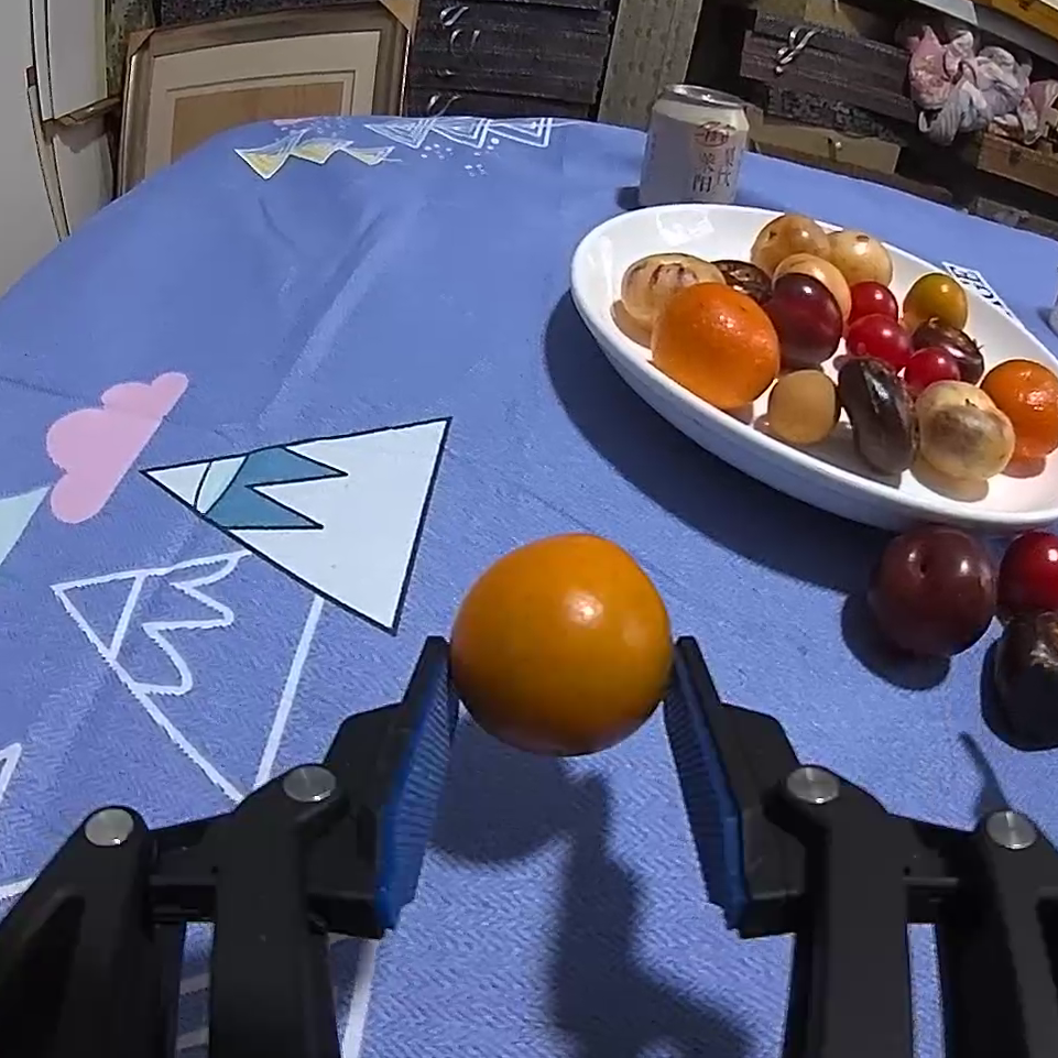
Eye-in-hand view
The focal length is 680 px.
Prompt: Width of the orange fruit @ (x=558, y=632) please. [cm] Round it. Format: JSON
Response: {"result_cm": 4}

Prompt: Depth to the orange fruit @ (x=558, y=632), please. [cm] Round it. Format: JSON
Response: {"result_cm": 10}

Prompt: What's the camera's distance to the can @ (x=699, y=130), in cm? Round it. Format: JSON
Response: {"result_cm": 37}

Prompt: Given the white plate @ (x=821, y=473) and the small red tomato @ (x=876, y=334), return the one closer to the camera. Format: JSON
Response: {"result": "white plate"}

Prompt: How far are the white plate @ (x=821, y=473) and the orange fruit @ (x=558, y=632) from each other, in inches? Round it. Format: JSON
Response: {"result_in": 5}

